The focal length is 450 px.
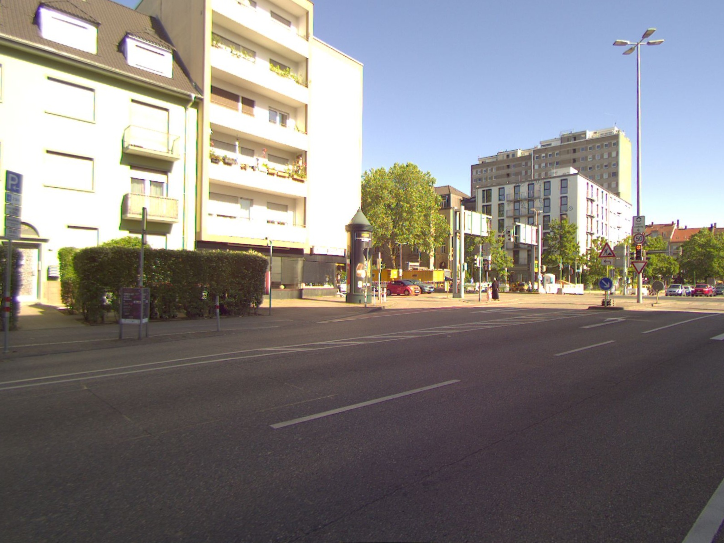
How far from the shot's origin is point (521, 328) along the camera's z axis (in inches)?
459

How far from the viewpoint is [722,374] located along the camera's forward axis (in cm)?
634

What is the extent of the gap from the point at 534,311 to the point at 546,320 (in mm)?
3161

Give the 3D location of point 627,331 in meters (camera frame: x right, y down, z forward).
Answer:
(6.76, 1.47, 10.90)

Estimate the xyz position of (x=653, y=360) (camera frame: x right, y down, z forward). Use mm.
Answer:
(5021, 1471, 7350)

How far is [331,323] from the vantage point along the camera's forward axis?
14.1 m

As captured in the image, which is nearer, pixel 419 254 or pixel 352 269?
pixel 352 269

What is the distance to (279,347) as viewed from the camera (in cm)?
862

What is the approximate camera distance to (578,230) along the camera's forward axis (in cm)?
7123

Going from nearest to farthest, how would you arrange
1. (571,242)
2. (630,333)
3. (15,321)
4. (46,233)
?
(630,333) → (15,321) → (46,233) → (571,242)

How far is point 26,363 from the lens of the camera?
313 inches

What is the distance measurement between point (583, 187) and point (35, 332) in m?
77.8

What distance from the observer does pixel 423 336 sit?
9.94 metres

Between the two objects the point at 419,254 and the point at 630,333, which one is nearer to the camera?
the point at 630,333

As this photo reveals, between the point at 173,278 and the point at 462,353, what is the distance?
37.9ft

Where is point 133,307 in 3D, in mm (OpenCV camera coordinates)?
(-5690, 865, 11555)

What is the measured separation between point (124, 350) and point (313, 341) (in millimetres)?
3705

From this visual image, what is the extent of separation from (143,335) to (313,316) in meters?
6.35

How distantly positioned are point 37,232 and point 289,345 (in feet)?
53.0

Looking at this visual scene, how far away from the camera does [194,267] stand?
16302mm

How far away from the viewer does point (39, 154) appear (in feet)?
64.0

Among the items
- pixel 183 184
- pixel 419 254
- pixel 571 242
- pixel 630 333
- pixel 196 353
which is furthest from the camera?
pixel 419 254

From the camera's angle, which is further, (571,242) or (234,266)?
(571,242)
